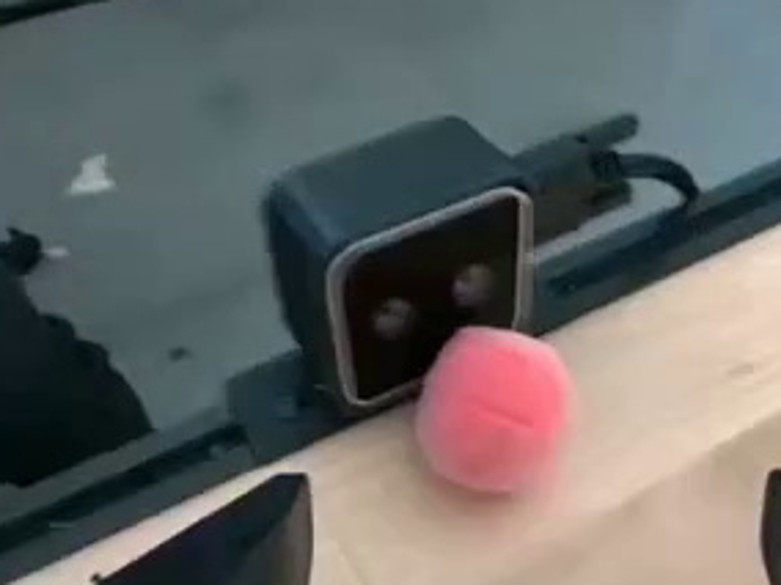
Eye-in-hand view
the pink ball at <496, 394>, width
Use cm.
2.8 cm
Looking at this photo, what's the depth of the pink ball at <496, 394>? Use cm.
16.9 cm
